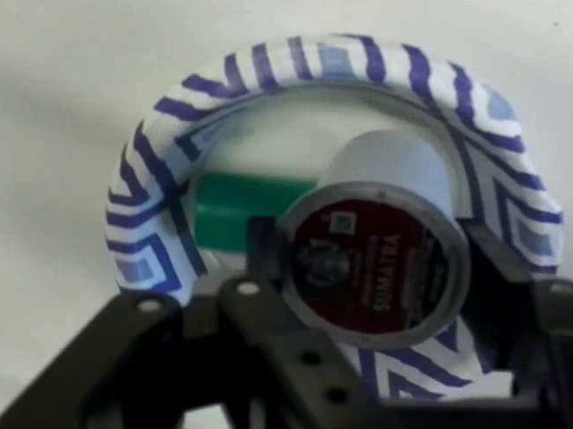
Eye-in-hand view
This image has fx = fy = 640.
Question: Estimate how far from the lens the patterned paper bowl seen at x=157, y=136 is. Answer in centimetres. Round it.
Answer: approximately 20 centimetres

Question: Estimate how far from the lens the coffee pod seen at x=375, y=267 is. Answer in centimetres. Round it.
Answer: approximately 17 centimetres

Question: Estimate how far from the lens the spot at x=492, y=72 is. Answer in centimetres. Round it.
Answer: approximately 22 centimetres

Question: Estimate how far from the lens the spot at x=505, y=190 is. Answer in centimetres. Round it.
Answer: approximately 21 centimetres

Question: Estimate how far from the lens the spot at x=317, y=279 is. Answer in centimetres. Round it.
Answer: approximately 17 centimetres

